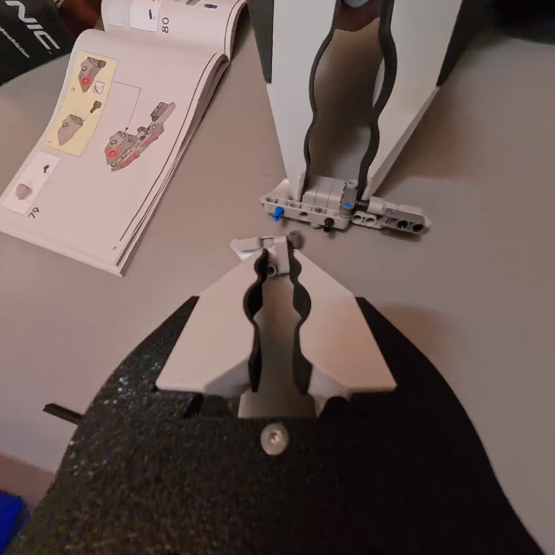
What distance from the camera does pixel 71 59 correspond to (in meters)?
0.197

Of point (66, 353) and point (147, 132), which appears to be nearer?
point (66, 353)

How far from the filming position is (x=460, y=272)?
14.2cm

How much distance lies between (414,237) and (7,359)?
27.9cm

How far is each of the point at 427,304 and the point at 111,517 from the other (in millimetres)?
155

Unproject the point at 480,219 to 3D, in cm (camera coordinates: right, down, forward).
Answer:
(12.7, -3.7, 14.8)

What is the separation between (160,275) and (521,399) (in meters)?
0.221

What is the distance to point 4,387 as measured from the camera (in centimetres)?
15.2

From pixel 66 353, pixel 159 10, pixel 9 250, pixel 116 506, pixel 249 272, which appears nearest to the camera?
pixel 116 506

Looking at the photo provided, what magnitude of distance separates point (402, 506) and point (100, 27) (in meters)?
0.388

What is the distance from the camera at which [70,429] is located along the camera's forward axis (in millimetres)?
142

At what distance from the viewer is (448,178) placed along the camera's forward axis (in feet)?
0.512

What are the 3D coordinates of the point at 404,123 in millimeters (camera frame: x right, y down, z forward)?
(61, -74, 114)

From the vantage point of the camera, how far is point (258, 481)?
0.145ft

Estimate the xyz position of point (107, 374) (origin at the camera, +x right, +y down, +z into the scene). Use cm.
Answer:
(-10.8, 6.1, 14.8)

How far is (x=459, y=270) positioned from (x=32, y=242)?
0.296 meters

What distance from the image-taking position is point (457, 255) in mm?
144

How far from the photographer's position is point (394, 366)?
70mm

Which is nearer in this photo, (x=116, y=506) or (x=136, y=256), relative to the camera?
(x=116, y=506)

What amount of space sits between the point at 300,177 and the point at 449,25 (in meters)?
0.081

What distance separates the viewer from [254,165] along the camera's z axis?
0.568ft

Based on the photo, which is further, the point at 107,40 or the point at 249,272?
the point at 107,40

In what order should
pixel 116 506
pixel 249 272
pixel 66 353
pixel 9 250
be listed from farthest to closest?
pixel 9 250 → pixel 66 353 → pixel 249 272 → pixel 116 506
